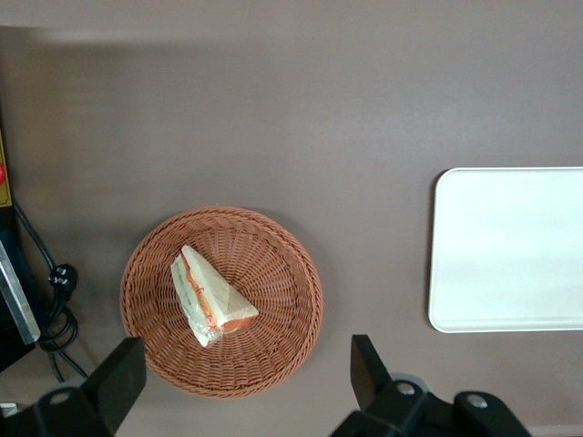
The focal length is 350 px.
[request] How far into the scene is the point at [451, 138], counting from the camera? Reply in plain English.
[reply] From the viewpoint of this photo, the point at [451, 138] is 53.2 centimetres away.
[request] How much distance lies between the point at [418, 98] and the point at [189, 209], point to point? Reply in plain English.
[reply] The distance of the point at [418, 98] from the point at [189, 209] is about 36.9 centimetres.
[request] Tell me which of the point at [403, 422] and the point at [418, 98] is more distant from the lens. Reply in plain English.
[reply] Given the point at [403, 422] and the point at [418, 98], the farther one from the lens is the point at [418, 98].
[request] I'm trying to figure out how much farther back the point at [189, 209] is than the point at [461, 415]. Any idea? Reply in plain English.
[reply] From the viewpoint, the point at [189, 209] is farther than the point at [461, 415] by approximately 39.1 centimetres.
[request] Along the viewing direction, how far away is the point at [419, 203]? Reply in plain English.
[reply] The range from the camera to the point at [419, 203] is 54.6 centimetres.
